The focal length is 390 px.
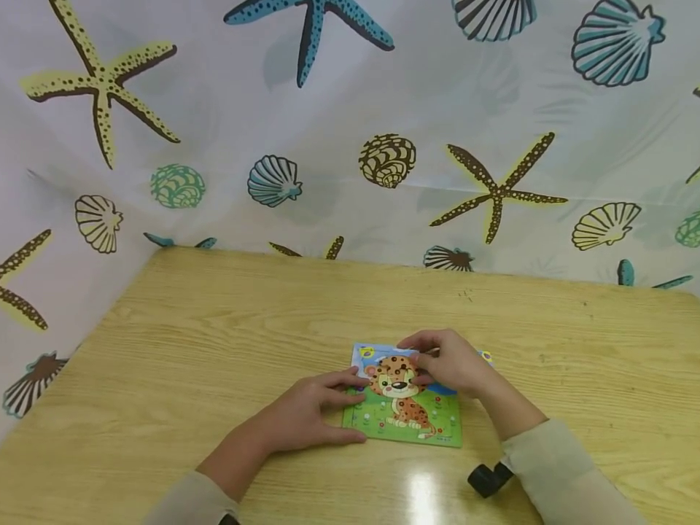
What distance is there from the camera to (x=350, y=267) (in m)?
0.73

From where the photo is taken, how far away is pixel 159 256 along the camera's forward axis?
2.409 feet

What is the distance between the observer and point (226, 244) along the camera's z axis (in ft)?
2.41

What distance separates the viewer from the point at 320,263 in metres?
0.73

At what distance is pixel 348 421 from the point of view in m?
0.49

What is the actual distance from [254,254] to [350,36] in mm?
441

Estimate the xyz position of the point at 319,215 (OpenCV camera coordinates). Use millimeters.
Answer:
(-52, -88, 656)

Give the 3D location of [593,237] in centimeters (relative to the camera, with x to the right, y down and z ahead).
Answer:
(40.2, -4.6, 62.8)

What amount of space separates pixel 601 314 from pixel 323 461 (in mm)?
517

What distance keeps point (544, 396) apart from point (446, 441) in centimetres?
16.7

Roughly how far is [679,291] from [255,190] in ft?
2.50

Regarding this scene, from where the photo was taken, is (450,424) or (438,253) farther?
(438,253)

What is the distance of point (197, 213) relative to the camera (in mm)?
683

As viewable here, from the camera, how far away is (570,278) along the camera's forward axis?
2.288 feet

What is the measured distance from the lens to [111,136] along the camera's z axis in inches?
20.87

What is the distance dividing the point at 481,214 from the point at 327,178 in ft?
0.82

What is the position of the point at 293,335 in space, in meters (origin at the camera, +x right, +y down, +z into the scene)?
(-0.085, 0.123, 0.590)

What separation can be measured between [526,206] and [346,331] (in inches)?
13.83

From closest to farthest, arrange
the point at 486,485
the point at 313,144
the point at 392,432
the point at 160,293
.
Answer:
the point at 486,485
the point at 392,432
the point at 313,144
the point at 160,293

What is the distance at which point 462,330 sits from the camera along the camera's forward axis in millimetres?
607

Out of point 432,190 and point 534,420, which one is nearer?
point 534,420

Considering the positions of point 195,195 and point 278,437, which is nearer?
point 278,437

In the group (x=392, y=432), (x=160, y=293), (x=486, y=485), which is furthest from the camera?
(x=160, y=293)
